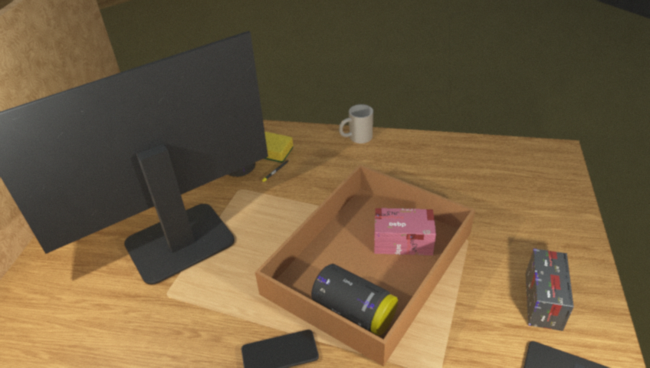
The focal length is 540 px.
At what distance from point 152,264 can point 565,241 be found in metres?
0.924

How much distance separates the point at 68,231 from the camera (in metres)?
1.059

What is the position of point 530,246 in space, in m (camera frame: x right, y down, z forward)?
(0.458, 0.140, 1.199)

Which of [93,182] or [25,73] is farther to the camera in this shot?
[25,73]

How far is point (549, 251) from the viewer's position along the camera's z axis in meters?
1.081

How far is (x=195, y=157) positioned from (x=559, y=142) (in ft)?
3.201

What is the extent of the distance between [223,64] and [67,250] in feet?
1.938

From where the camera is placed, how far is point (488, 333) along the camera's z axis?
103.9 cm

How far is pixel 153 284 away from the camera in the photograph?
1163mm

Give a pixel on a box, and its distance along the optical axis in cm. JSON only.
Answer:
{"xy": [549, 290], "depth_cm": 101.2}

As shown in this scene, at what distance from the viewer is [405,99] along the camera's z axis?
109.19 inches

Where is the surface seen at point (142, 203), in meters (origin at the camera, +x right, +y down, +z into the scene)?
(-0.382, 0.041, 1.125)

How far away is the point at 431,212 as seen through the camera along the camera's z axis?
1189 mm

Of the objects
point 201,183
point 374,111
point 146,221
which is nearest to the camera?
point 201,183

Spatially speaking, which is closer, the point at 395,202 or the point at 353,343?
the point at 353,343

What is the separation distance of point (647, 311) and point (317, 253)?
4.082 feet

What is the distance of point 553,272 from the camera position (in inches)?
41.04

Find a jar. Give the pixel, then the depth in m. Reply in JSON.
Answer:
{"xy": [354, 298], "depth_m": 1.009}

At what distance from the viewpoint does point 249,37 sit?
3.468ft

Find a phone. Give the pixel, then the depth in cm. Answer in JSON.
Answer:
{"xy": [281, 351], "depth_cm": 101.9}
